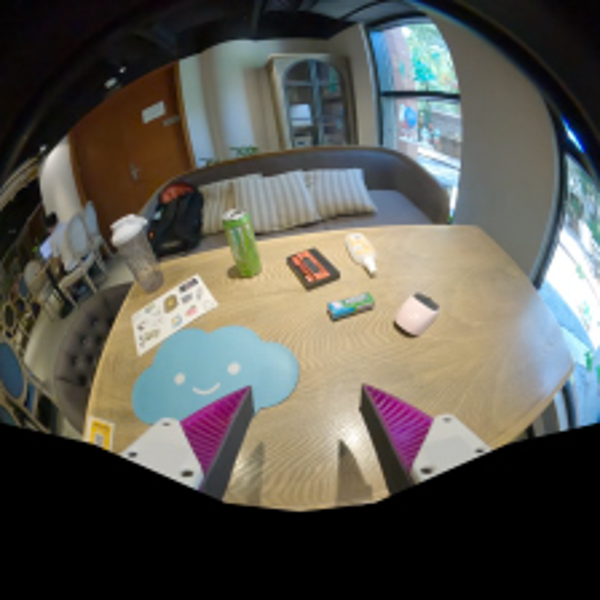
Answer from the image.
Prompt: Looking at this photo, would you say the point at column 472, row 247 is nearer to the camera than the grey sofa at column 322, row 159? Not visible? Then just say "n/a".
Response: yes

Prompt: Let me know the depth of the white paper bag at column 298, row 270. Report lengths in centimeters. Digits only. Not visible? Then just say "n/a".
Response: n/a

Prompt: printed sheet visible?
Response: yes

